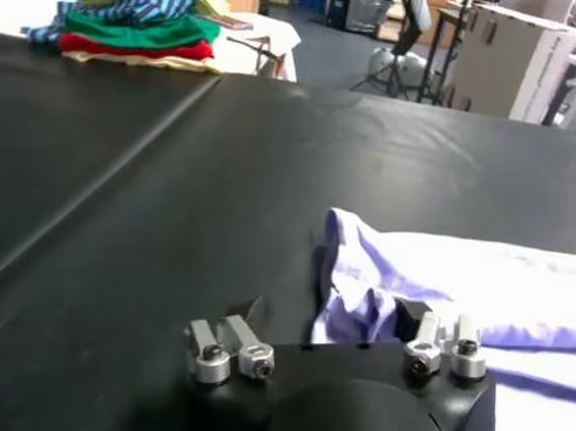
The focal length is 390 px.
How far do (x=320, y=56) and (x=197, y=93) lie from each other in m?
3.955

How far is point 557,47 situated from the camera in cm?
111.7

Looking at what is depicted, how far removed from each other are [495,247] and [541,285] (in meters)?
0.042

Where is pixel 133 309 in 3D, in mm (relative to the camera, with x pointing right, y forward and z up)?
(-88, 225, -54)

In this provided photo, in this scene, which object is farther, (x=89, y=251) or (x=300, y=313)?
(x=89, y=251)

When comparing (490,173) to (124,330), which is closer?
(124,330)

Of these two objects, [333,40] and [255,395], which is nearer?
[255,395]

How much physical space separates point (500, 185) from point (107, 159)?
0.397 metres

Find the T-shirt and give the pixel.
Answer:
(347, 299)

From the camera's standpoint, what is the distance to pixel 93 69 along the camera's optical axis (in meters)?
0.557

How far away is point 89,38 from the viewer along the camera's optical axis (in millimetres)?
580

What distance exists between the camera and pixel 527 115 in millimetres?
1240

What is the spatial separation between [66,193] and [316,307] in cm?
21.5

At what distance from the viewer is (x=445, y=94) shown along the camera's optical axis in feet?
6.565

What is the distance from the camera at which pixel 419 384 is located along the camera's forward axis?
0.488ft

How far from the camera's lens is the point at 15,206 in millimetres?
289

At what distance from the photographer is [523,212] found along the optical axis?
0.363 metres

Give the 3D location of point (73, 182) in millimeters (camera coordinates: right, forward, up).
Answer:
(-173, 322, 27)
